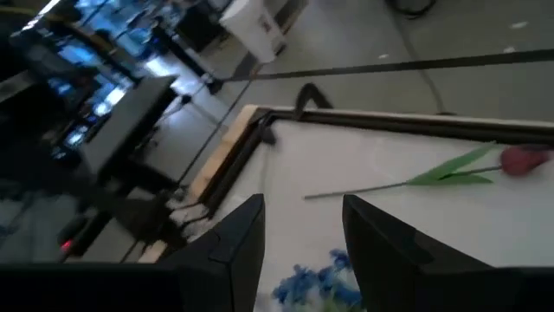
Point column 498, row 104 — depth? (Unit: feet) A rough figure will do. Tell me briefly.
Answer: Measured from the camera, point column 498, row 104 is 4 feet away.
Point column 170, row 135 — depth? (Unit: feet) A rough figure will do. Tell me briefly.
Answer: Measured from the camera, point column 170, row 135 is 12 feet away.
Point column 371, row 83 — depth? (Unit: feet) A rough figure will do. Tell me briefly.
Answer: Measured from the camera, point column 371, row 83 is 6 feet away.
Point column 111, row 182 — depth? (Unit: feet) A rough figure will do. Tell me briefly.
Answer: Measured from the camera, point column 111, row 182 is 3 feet away.
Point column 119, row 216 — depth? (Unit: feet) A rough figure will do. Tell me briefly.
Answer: Measured from the camera, point column 119, row 216 is 2 feet away.
